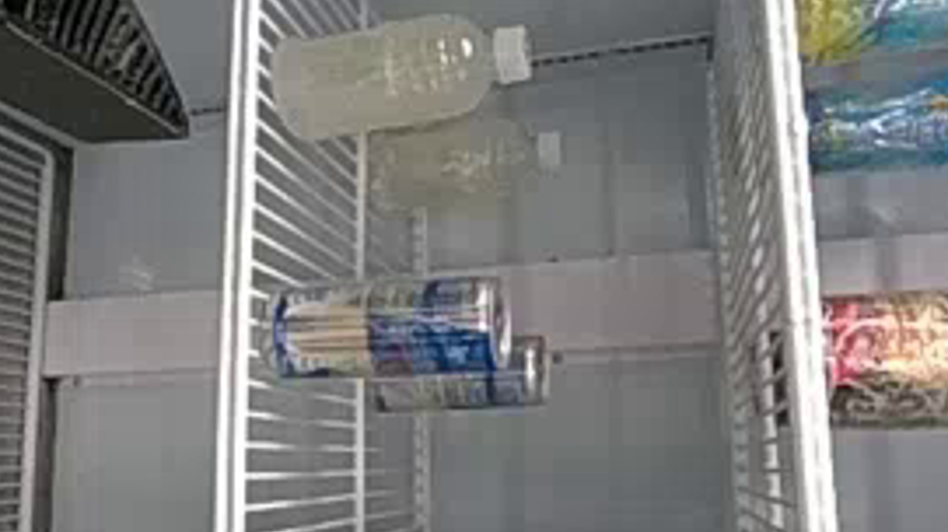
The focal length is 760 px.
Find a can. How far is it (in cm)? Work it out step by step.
Position in the image: (390, 327)
Endpoints: (270, 334), (508, 323)
Size in pixels = √((508 - 270)² + (334 - 323)²) = 238 px
Real size ≈ 13.3 cm
Distance = focal length · real size / size in pixels = 760 · 13.3 / 238 = 42.5 cm
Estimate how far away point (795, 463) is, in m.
0.32
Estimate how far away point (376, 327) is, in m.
0.41
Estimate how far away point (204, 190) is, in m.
0.83
